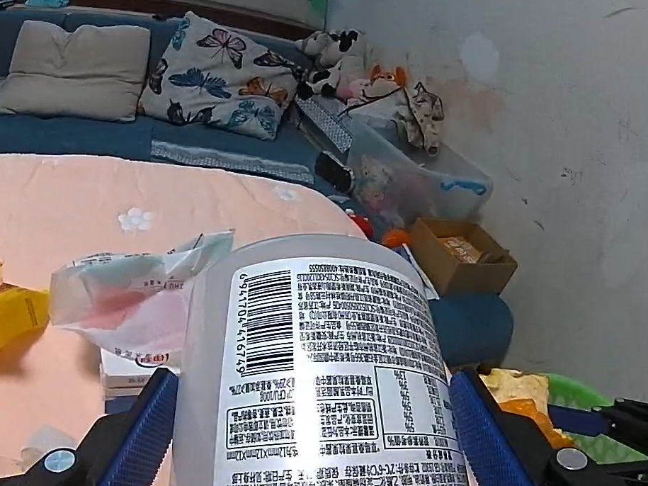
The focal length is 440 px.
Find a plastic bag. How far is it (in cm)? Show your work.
Pixel: (126, 304)
Endpoints: (138, 255), (157, 355)
Size in pixels = sqrt((157 - 138)**2 + (355 - 255)**2) = 102 px
Real size ~ 6.3 cm
Depth = focal length * real size / size in pixels = 440 * 6.3 / 102 = 27.2 cm
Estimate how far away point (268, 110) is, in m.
1.715
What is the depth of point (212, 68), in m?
1.614
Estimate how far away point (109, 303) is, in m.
0.251
